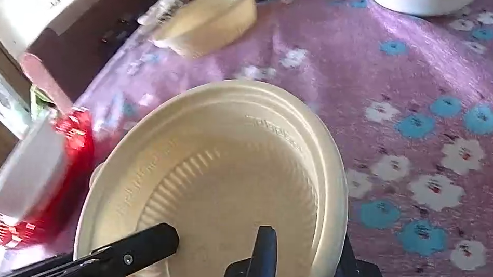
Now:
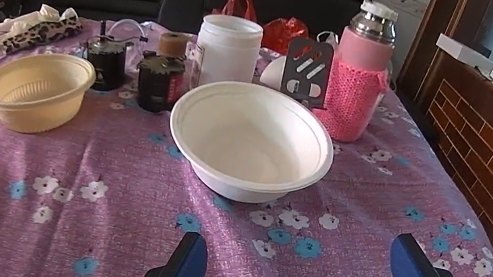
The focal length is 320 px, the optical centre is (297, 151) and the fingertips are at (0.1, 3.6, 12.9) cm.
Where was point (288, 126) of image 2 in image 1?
out of view
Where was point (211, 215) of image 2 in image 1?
[411, 31]
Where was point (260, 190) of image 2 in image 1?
out of view
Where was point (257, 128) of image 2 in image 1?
out of view
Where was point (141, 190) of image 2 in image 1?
[338, 40]
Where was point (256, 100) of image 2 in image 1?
out of view
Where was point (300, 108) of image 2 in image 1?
out of view
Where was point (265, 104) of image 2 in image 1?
out of view
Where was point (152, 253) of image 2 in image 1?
[366, 80]
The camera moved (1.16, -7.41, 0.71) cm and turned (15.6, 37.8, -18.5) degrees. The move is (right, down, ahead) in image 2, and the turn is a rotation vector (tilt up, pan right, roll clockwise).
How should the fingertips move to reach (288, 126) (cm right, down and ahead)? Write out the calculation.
In image 1: out of view, so can't triangulate
Depth ≈ 34.4 cm
Right of the camera = (x − centre x) × depth ÷ focal length = (288 − 297) × 34.4 ÷ 320 = -1.0 cm
Down from the camera = (y − centre y) × depth ÷ focal length = (126 − 151) × 34.4 ÷ 320 = -2.7 cm
From the fingertips = (right, down, depth) − fingertips = (-1.0, -2.7, 34.4) − (0.1, 3.6, 12.9) = (-1.1, -6.3, 21.5) cm
Between the fingers? no
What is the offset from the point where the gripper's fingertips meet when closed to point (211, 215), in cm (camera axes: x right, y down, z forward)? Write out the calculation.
In image 1: (411, 31)
Lens distortion: too large to triangulate
Depth ≈ 25.6 cm
Right of the camera ≈ -7.2 cm
Down from the camera ≈ 5.4 cm
From the fingertips = (right, down, depth) − fingertips = (-7.2, 5.4, 25.6) − (0.1, 3.6, 12.9) = (-7.3, 1.8, 12.7) cm
Between the fingers? no
